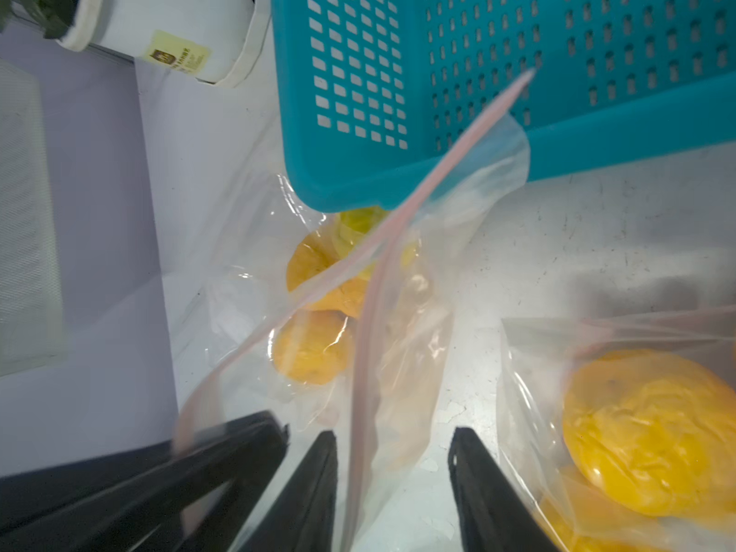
Query: The bright yellow fruit at pixel <652, 415> within 8 centimetres of the fingers' ends? (yes/no)
Result: no
Query: How should I move — left/right, up/down — so the gripper aims at the teal slotted plastic basket at pixel <658, 77> (centimeters)? Tell me briefly.
Result: Shift 14.1 centimetres right and 10.0 centimetres up.
Query: By how much should the gripper move forward to bring its tips level with the teal slotted plastic basket at pixel <658, 77> (centimeters)? Tell me briefly.
Result: I'd say 13.1 centimetres.
